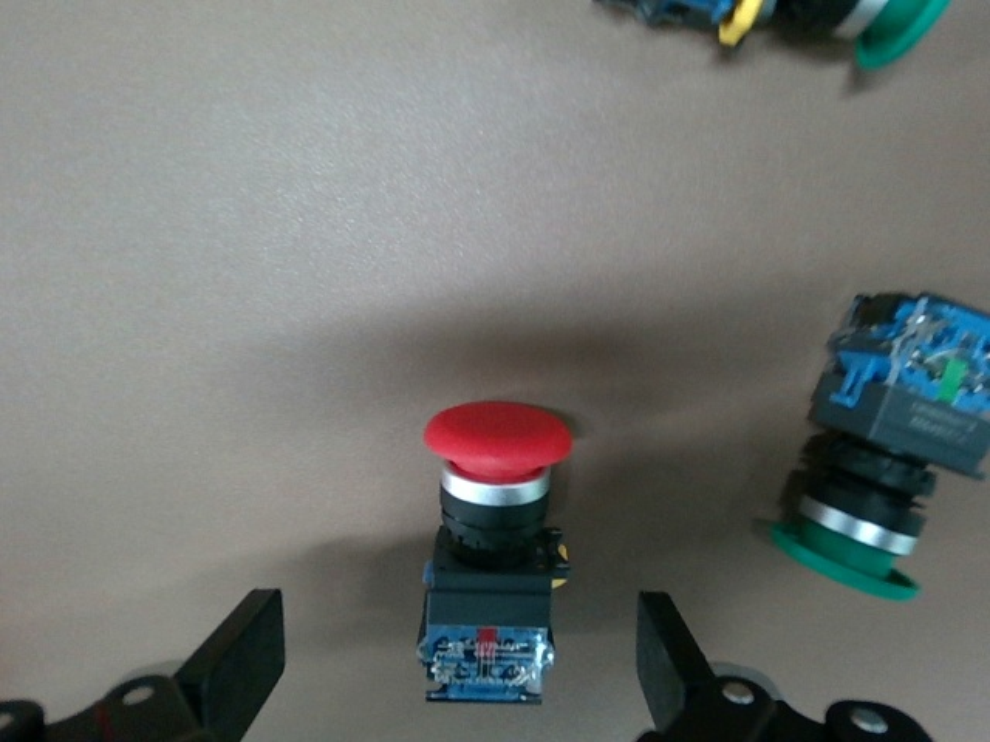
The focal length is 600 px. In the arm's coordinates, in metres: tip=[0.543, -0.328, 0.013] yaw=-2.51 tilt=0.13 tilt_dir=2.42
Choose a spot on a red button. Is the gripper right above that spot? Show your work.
Red button: pixel (492, 543)
Spot straight below the gripper: (462, 604)
Gap right in the image ≈ 0.009 m
Gap up in the image ≈ 0.021 m
Image right, in the arm's axes = (cos(yaw), sin(yaw)) = (cos(-2.51), sin(-2.51)) = (-0.807, -0.590)
Image up, in the arm's axes = (-sin(yaw), cos(yaw)) = (0.590, -0.807)
Move = gap right × image right + gap up × image up = 0.009 × (-0.807, -0.590) + 0.021 × (0.590, -0.807) = (0.005, -0.022) m
Target = tip + move = (0.543, -0.328) + (0.005, -0.022) = (0.548, -0.350) m
Length of the move = √(0.005² + (-0.022)²) = 0.023 m
Lined up (within 0.02 m)? 0.023 ≥ 0.02, so no
